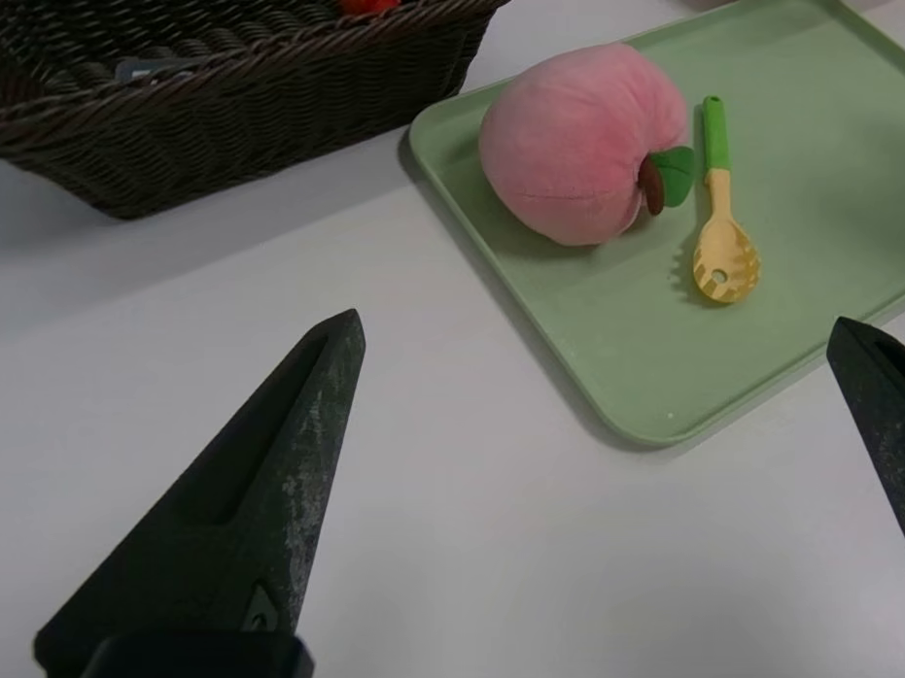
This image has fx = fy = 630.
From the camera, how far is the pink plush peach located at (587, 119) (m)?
0.305 m.
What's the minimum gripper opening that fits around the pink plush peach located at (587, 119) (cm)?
11.4 cm.
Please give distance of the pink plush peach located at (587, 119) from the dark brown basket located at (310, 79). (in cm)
14.4 cm.
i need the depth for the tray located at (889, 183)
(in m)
0.417 m.
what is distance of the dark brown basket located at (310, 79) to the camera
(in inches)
12.6 in.
